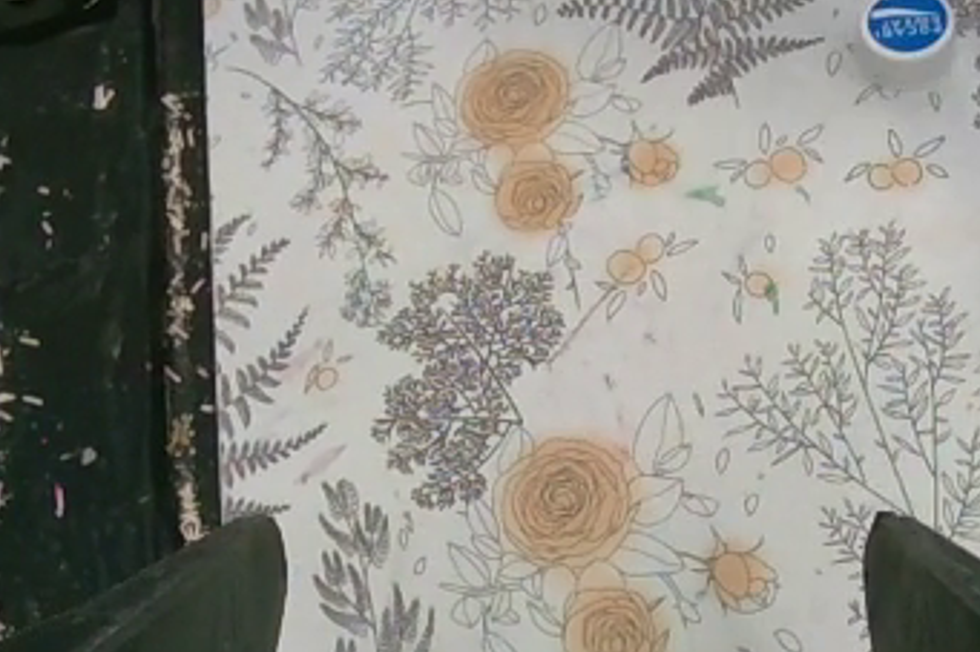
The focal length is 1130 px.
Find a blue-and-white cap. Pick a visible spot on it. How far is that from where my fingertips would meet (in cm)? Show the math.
Where the fingertips would meet: pixel (574, 543), depth ≈ 14.9 cm
Blue-and-white cap: pixel (906, 24), depth ≈ 35.1 cm
Ahead = object depth - fingertip depth = 35.1 - 14.9 = 20.2 cm
Right of the fingertips ≈ 10.2 cm
Down from the fingertips ≈ -13.6 cm
Distance = sqrt(ahead^2 + right^2 + down^2) = sqrt(20.2^2 + 10.2^2 + (-13.6)^2) = 26.4 cm
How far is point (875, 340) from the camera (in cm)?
33.1
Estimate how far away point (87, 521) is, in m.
0.366
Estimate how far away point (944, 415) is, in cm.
31.8
